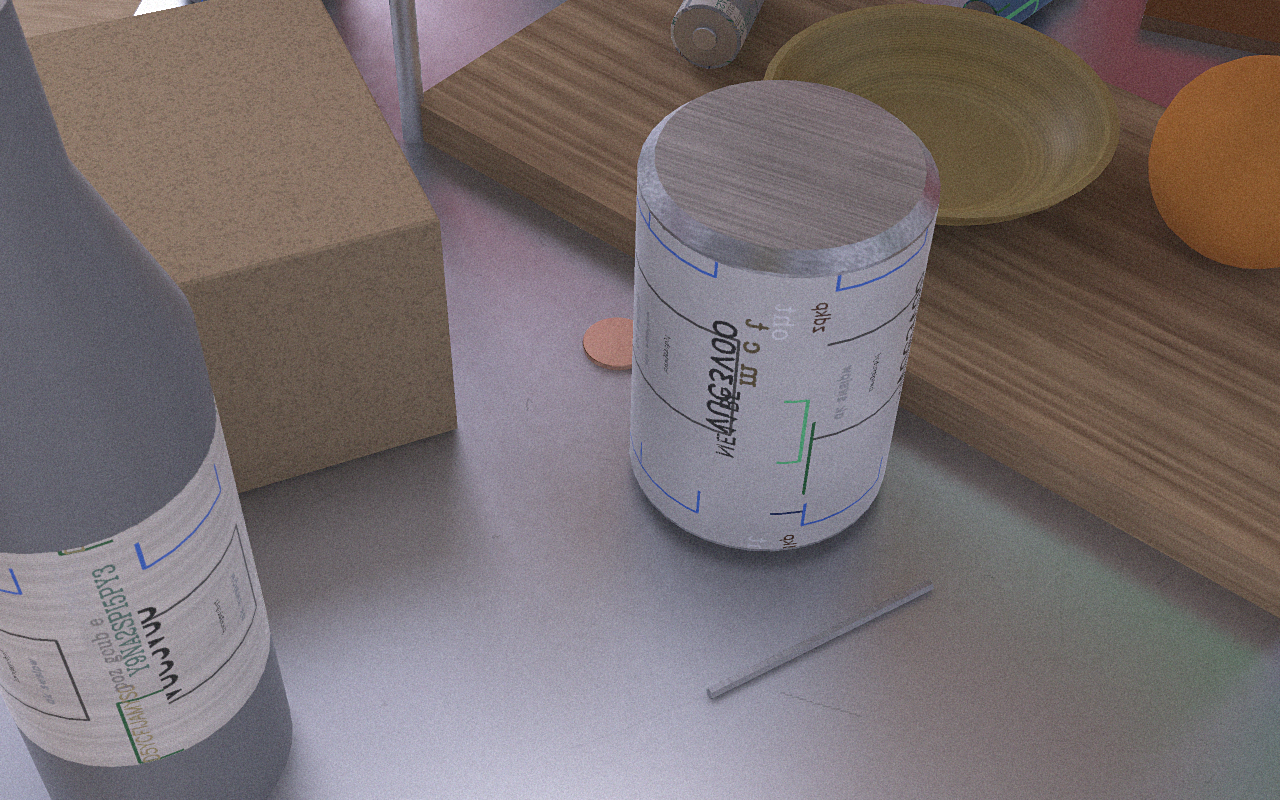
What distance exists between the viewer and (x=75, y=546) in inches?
11.82

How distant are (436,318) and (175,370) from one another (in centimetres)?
15.0

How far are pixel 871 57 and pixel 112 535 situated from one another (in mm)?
352

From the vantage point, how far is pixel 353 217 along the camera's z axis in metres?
0.419

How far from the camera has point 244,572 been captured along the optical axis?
0.349 metres

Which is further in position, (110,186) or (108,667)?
(110,186)

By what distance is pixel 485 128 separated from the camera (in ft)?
1.815

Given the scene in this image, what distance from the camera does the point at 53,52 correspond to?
46.6cm

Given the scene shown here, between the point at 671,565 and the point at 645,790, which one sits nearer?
the point at 645,790

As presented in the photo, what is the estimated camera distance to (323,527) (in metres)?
0.452

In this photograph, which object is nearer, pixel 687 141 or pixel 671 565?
pixel 687 141

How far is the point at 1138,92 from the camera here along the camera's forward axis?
603 mm

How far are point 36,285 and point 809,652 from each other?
230 mm

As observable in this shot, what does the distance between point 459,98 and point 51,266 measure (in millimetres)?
306

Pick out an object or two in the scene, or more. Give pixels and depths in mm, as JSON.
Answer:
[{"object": "can", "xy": [774, 308], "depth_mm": 378}]

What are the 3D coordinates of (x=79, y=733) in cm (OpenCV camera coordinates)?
(-11.9, 7.1, 34.4)

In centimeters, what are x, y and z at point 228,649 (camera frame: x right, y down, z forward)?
(-8.9, 5.4, 34.9)

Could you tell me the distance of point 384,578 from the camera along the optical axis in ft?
1.444
